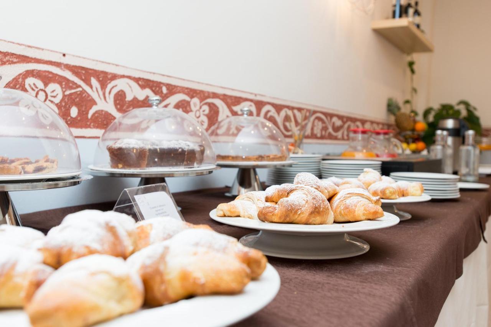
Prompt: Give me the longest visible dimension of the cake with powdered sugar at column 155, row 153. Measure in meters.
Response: It comes to about 0.211 m.

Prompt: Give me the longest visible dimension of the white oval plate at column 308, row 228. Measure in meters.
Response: It comes to about 0.298 m.

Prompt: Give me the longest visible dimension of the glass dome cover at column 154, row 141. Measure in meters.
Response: It comes to about 0.265 m.

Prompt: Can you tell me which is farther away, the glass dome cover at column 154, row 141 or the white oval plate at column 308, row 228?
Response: The glass dome cover sits farther back.

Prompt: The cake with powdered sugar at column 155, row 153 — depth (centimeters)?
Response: Looks like 139.6 cm.

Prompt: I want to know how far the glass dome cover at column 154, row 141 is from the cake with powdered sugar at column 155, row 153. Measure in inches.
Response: My estimate is 1.9 in.

